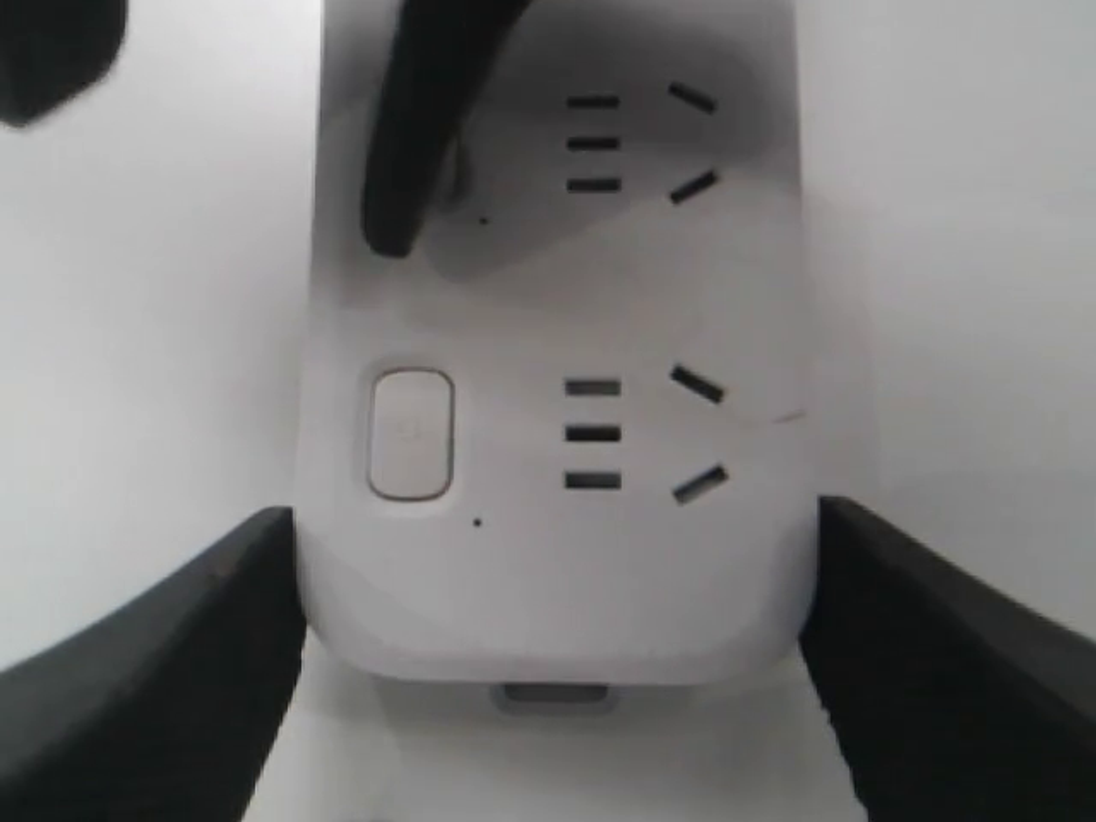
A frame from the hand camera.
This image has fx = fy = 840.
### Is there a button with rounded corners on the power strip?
Yes, there is.

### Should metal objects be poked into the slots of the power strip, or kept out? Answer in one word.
Out

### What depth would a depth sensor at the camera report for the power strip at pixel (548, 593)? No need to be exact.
roughly 4 inches

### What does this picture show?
A white power strip with slotted sockets and a rounded button is on a white surface, with dark gripper parts around it.

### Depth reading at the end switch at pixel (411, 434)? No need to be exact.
roughly 4 inches

